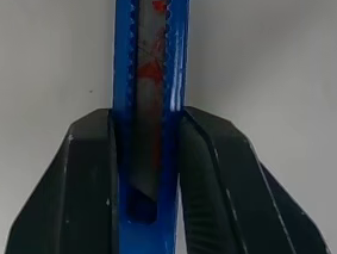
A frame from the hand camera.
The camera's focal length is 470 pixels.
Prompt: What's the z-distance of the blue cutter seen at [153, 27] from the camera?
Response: ~3.8 inches

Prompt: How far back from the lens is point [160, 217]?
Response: ~3.8 inches

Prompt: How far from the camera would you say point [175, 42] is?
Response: ~3.6 inches

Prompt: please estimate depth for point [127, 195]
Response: ~3.8 inches

